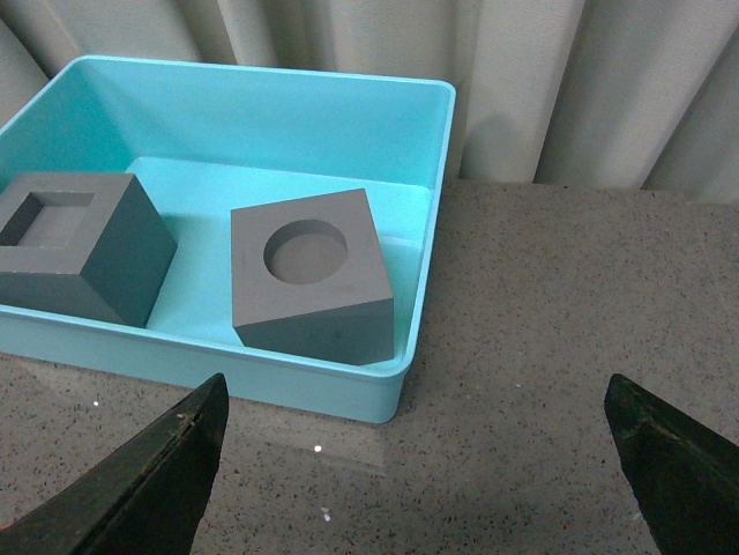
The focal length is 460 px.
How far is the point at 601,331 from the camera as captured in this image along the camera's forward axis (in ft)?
1.072

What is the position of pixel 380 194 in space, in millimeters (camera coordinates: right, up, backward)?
(9, 79, -413)

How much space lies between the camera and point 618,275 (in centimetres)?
35.4

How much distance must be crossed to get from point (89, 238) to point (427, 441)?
0.813ft

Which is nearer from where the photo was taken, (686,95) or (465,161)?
(686,95)

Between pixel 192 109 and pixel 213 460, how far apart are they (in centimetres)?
38.0

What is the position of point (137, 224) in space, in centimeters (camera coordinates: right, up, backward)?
(-16.7, 4.2, -32.9)

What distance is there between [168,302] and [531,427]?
0.277 meters

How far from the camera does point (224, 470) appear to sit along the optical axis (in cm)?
28.2

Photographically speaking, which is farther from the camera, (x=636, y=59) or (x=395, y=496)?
(x=636, y=59)

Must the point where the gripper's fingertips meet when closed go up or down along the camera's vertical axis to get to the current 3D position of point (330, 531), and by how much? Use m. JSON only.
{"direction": "down", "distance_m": 0.119}

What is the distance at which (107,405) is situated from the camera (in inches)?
12.17

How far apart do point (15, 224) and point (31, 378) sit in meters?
0.108

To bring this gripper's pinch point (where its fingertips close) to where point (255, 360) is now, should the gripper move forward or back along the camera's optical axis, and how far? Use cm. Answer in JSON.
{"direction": "forward", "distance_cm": 12.0}

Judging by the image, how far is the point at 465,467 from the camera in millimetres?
277

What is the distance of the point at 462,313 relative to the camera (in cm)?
34.0

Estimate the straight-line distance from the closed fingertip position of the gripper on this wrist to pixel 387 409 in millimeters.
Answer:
174

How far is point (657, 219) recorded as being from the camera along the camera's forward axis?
38.7cm

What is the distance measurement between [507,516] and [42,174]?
38.5cm

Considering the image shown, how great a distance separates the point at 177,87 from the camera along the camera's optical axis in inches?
15.05

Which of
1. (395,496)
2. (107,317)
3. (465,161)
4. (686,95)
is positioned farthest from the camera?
(465,161)

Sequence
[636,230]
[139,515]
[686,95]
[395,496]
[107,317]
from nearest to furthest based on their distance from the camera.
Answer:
[139,515] → [395,496] → [107,317] → [686,95] → [636,230]

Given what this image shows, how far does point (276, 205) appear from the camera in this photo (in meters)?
0.297

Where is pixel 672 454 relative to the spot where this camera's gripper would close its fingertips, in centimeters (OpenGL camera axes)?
(4.5, -0.8, 2.1)

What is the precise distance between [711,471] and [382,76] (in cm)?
33.4

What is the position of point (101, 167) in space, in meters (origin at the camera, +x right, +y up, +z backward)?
(-0.245, 0.106, -0.415)
